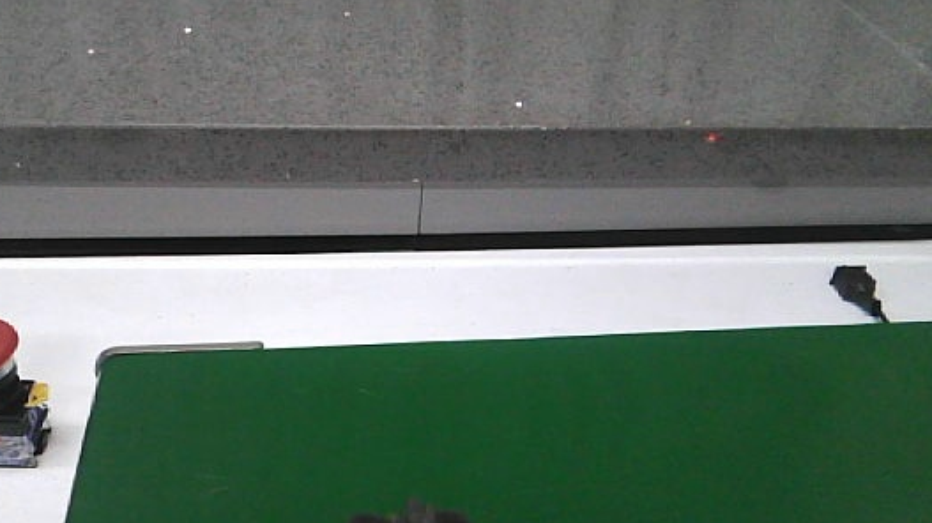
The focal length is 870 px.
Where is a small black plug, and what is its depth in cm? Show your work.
Position in the image: (851, 281)
Edges: (838, 266), (883, 311)
Size in the image = √((883 − 838)² + (311 − 266)²) = 64 px
True size ≈ 4.2 cm
Depth = focal length × true size ÷ size in the image = 870 × 4.2 ÷ 64 = 57.1 cm
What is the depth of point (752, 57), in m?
0.65
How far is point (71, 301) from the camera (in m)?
0.56
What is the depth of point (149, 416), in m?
0.39
